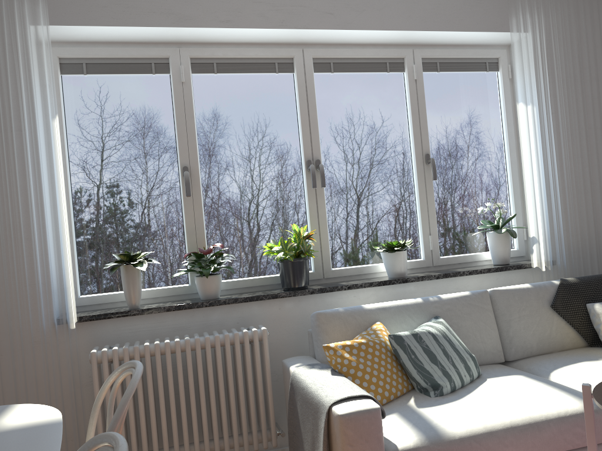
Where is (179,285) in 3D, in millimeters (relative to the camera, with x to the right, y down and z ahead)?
(-712, 299, 3045)

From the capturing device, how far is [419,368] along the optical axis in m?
2.39

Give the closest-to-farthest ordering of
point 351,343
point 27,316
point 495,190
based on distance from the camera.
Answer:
point 351,343
point 27,316
point 495,190

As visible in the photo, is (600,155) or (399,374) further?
(600,155)

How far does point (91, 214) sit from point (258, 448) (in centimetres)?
162

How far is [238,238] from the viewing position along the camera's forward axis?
3.17 meters

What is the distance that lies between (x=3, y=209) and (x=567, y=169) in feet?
10.9

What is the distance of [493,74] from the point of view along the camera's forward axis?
3658 mm

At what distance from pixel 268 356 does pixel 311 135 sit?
1391 millimetres

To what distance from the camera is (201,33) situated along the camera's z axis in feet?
9.73

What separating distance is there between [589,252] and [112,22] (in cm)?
321

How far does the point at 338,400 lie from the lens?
1.95 meters

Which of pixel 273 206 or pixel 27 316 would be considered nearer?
pixel 27 316

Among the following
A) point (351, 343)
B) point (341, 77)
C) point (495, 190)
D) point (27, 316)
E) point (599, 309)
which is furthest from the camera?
point (495, 190)

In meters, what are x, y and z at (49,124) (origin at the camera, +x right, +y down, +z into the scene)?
(-1.27, -0.55, 2.63)

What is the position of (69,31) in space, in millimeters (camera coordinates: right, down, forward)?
(-1240, -1087, 2787)

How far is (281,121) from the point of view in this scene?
326 cm

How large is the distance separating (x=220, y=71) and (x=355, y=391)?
6.81ft

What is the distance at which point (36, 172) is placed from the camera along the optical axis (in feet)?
8.51

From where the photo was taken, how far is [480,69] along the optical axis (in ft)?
11.9

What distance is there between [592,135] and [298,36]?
205 cm

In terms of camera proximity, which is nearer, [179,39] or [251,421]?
[251,421]

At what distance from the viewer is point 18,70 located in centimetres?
259
